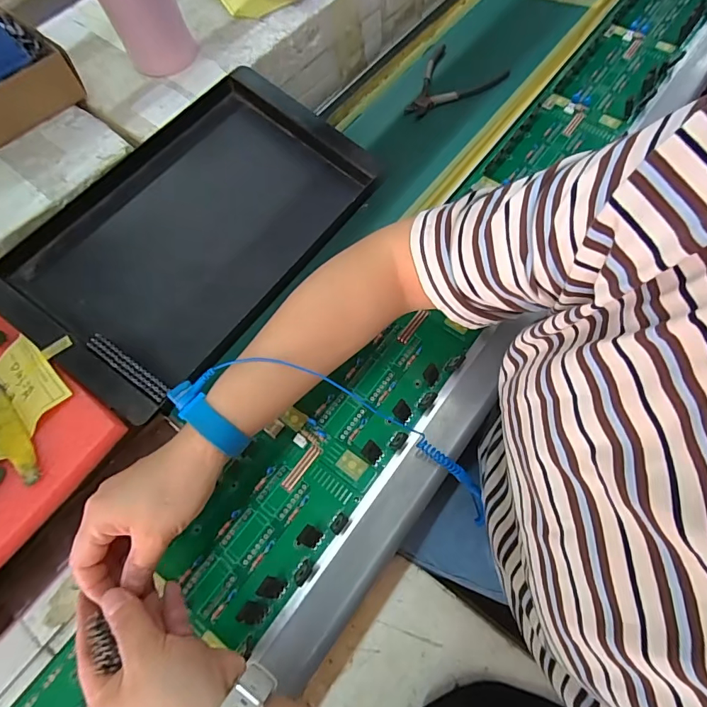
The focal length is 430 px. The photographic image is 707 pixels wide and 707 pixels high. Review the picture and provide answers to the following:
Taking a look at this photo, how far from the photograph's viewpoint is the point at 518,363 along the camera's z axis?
0.317m

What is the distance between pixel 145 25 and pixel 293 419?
18.85 inches

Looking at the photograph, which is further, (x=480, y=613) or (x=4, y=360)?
(x=480, y=613)

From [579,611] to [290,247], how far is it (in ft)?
1.373

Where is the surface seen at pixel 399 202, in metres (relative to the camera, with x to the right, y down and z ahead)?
(0.057, -0.181, 0.510)

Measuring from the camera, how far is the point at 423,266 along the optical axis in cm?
32.0

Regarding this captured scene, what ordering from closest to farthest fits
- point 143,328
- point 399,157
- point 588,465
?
point 588,465
point 143,328
point 399,157

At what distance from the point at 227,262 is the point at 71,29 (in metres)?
0.416

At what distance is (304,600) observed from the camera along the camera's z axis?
1.186 feet

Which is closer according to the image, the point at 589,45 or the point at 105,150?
the point at 105,150

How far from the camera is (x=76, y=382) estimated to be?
0.414 metres

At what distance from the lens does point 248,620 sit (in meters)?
0.357

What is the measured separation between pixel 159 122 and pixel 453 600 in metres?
0.682

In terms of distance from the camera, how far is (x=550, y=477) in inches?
10.29

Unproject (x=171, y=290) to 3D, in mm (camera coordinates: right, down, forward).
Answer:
(-191, -67, 470)

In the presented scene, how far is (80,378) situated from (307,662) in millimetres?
312

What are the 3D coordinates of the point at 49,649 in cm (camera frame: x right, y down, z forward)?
(-24.0, 23.6, 37.1)

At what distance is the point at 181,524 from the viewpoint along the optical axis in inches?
12.12

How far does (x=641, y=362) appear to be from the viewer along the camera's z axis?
212 mm

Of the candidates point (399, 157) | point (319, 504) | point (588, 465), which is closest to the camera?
point (588, 465)

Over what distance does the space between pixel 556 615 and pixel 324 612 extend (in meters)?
0.185

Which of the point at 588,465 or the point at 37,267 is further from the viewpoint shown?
the point at 37,267

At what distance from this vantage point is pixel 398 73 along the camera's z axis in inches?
23.18
